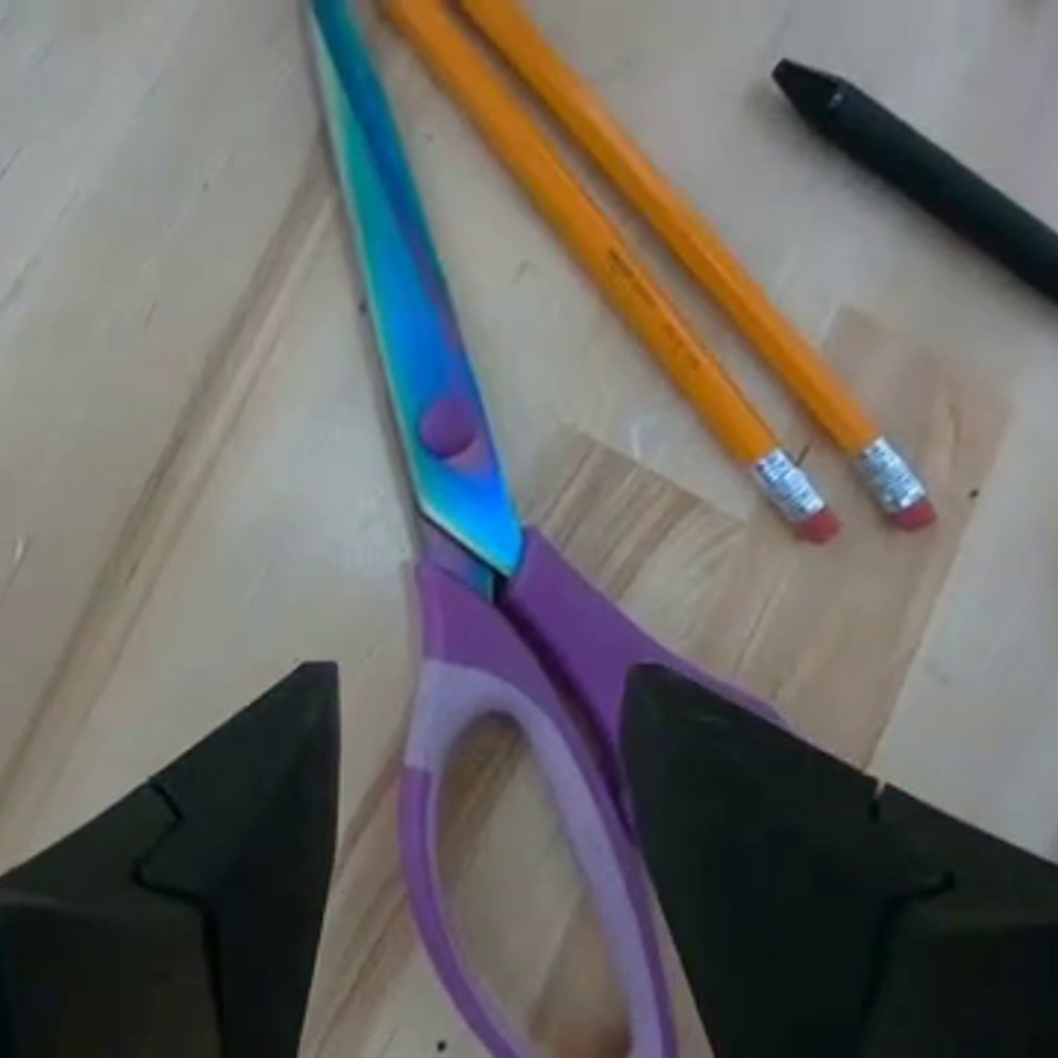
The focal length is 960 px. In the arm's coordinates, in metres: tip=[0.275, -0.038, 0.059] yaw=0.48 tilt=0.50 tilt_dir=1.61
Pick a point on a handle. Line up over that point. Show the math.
Handle: at (524, 747)
Spot straight below the gripper: (385, 682)
Gap right in the image ≈ 0.024 m
Gap up in the image ≈ -0.012 m
Image right, in the arm's axes = (cos(yaw), sin(yaw)) = (cos(0.48), sin(0.48)) = (0.887, 0.462)
Image up, in the arm's axes = (-sin(yaw), cos(yaw)) = (-0.462, 0.887)
Move = gap right * image right + gap up * image up = 0.024 * (0.887, 0.462) + (-0.012) * (-0.462, 0.887) = (0.027, 0.000) m
Target = tip + move = (0.275, -0.038) + (0.027, 0.000) = (0.302, -0.038) m
Distance to move = sqrt(0.027^2 + 0.000^2) = 0.027 m
Lined up to begin with (within 0.02 m)? 0.027 >= 0.02, so no
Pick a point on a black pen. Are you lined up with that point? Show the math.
Black pen: at (1006, 251)
Spot straight below the gripper: (385, 682)
Gap right in the image ≈ 0.122 m
Gap up in the image ≈ 0.083 m
Image right, in the arm's axes = (cos(yaw), sin(yaw)) = (cos(0.48), sin(0.48)) = (0.887, 0.462)
Image up, in the arm's axes = (-sin(yaw), cos(yaw)) = (-0.462, 0.887)
Move = gap right * image right + gap up * image up = 0.122 * (0.887, 0.462) + 0.083 * (-0.462, 0.887) = (0.070, 0.130) m
Target = tip + move = (0.275, -0.038) + (0.070, 0.130) = (0.345, 0.092) m
Distance to move = sqrt(0.070^2 + 0.130^2) = 0.148 m
Lined up (within 0.02 m)? 0.148 >= 0.02, so no
